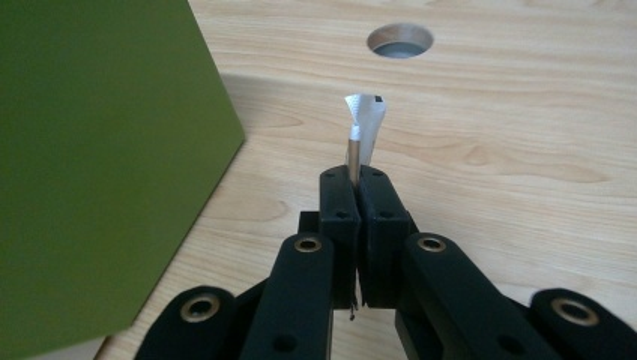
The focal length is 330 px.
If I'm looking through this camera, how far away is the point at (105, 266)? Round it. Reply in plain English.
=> It's 5 inches away.
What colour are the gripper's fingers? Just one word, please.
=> Black
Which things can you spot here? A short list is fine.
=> Gripper, small held item, green object, wood-grain surface, round hole
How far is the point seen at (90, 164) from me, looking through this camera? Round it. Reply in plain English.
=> It's roughly 4 inches from the lens.
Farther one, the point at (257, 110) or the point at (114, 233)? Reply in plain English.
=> It would be the point at (257, 110).
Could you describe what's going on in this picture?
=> A black two-fingered gripper is holding a small, thin object with a whitish, flared top above a light wood-grain surface. A large flat-sided green object fills the left side, and there is a round hole in the surface near the top.
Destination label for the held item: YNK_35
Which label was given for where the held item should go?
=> YNK_35
